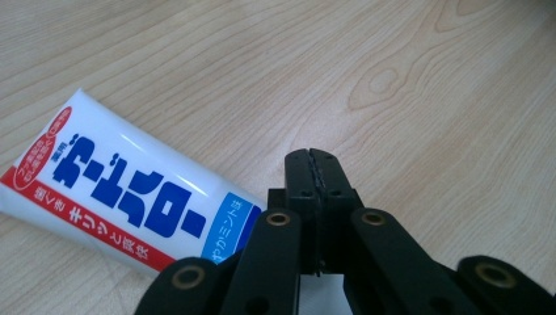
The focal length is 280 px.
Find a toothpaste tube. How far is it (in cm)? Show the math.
Pixel: (99, 184)
Endpoints: (100, 248), (164, 145)
Apparent size = sqrt((164 - 100)^2 + (248 - 145)^2) = 121 px
Physical size: about 4.5 cm
Depth = focal length * physical size / apparent size = 280 * 4.5 / 121 = 10.4 cm
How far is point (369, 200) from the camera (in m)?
0.14
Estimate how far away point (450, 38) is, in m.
0.19
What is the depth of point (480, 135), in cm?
16.3
